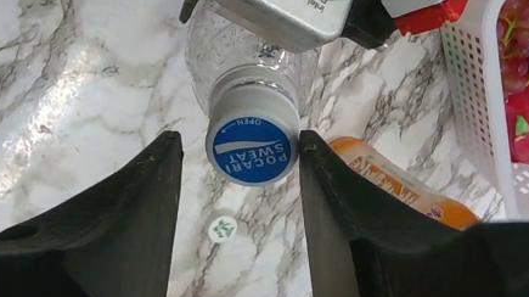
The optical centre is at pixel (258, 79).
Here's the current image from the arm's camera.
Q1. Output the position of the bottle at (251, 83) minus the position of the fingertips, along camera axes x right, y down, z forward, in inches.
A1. (0.1, -0.7, 0.3)

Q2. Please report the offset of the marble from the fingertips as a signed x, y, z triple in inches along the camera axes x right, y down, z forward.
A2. (-6.2, -1.0, 8.6)

